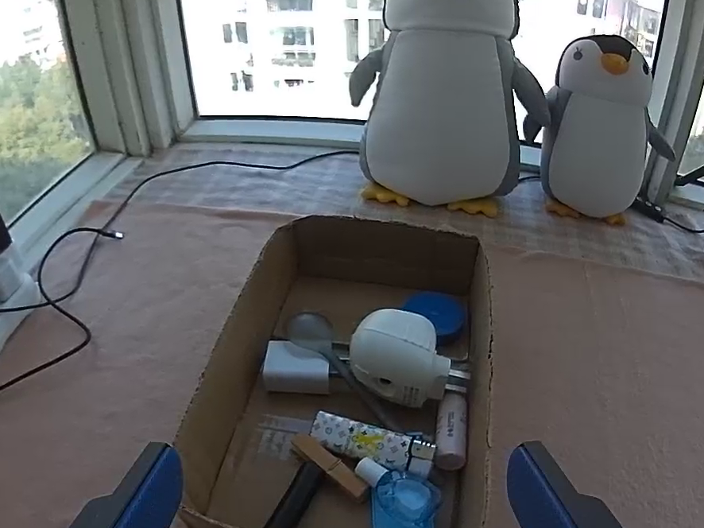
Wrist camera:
If the small plush penguin at 597,130 were slid straight up to the top edge of the photo, would it still be in the right half? -> yes
Moving the big plush penguin at 446,82 only sideways to close the gap with the small plush penguin at 597,130, does it go left or right? -> right
If the wooden clothespin and the pink tube at 452,428 are sorted by x with reverse=False, which ends up last, the wooden clothespin or the pink tube at 452,428? -> the pink tube
Would the camera flash's light be stronger by the time it reached the wooden clothespin than at the big plush penguin at 446,82? -> yes
To help someone find the wooden clothespin, should I tell them to look left of the pink tube at 452,428 in the image? -> yes
